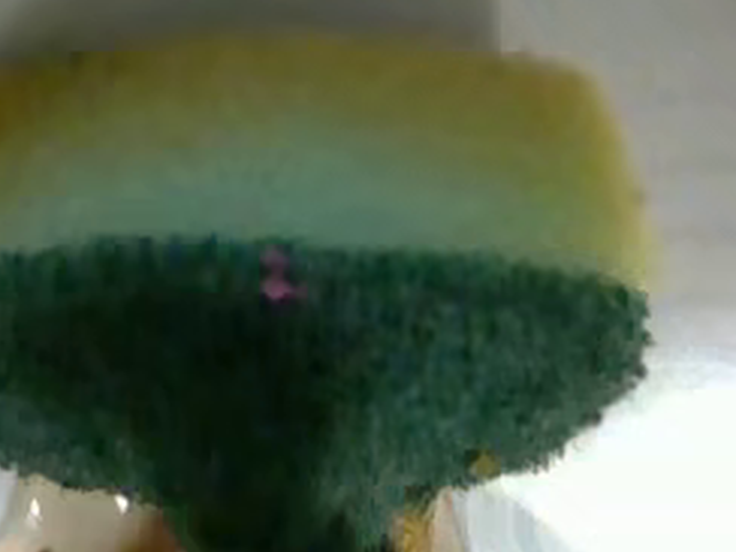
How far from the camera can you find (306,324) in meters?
0.073

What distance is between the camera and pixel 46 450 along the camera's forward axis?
0.079m

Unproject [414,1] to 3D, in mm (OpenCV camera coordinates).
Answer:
(4, -25, 87)

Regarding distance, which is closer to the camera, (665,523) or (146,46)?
(146,46)

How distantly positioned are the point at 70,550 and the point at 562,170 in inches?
2.46

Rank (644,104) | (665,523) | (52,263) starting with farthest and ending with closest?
(665,523)
(644,104)
(52,263)

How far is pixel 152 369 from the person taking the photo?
0.074 meters

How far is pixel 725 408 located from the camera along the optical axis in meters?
0.112

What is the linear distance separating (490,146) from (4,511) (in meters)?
0.062

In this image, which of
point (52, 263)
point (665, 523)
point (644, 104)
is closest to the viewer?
point (52, 263)

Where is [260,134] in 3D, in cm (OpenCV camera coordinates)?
(-0.8, -1.1, 7.6)

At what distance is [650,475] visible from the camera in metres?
0.114

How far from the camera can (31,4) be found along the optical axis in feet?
0.264

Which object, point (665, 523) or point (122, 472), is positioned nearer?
point (122, 472)

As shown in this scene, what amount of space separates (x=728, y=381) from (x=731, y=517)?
0.73 inches

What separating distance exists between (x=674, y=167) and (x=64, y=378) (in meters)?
0.062

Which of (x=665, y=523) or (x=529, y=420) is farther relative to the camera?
(x=665, y=523)

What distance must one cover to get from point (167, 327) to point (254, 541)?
1.7 centimetres

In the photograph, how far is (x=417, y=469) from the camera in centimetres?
8.0

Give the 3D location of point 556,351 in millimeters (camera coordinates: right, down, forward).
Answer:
(16, 6, 85)

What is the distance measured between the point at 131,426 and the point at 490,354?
0.029m

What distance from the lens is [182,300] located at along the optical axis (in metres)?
0.073

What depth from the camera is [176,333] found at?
2.90 inches
